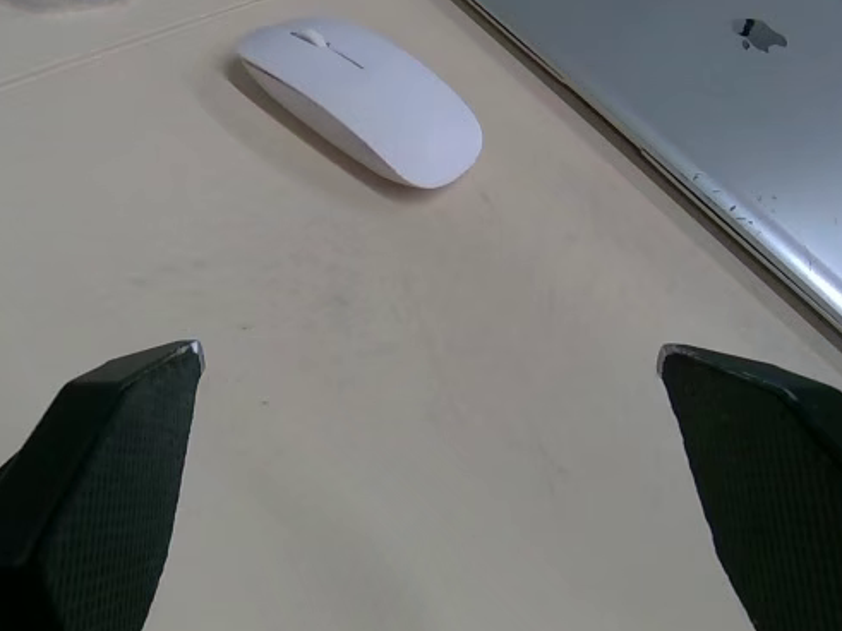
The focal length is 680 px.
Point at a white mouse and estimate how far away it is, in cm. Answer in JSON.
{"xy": [352, 84], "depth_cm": 27.2}
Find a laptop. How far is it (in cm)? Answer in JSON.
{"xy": [763, 93], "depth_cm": 33.2}
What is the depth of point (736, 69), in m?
0.340
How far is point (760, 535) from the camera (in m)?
0.076
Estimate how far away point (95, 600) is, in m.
0.064
